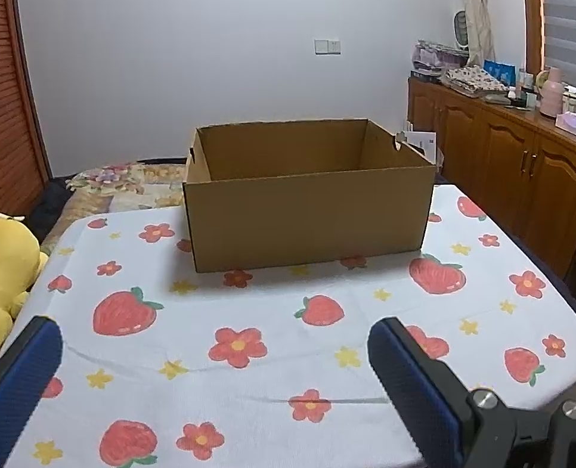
The open brown cardboard box at (310, 213) is further than the surface at (384, 327) by how much? Round it.
=> approx. 28 cm
Is it the case that the surface at (448, 123) lies farther from the camera than the surface at (420, 416)? (yes/no)
=> yes
Depth comparison between the surface at (74, 65) and the surface at (315, 101): which is farther?
=> the surface at (315, 101)
If I drew a straight line from the surface at (74, 65) to the open brown cardboard box at (310, 213), how long would it be? Round it.
=> approx. 191 cm
What's the camera's distance to the surface at (197, 111)? Round it.
=> approx. 193 cm
depth of the surface at (133, 2)
Round it.
=> approx. 152 cm
need distance the surface at (384, 327) to the surface at (420, 416)
Round it.
=> approx. 3 cm
dist the surface at (315, 101) to the surface at (133, 2)? Round it.
=> approx. 118 cm
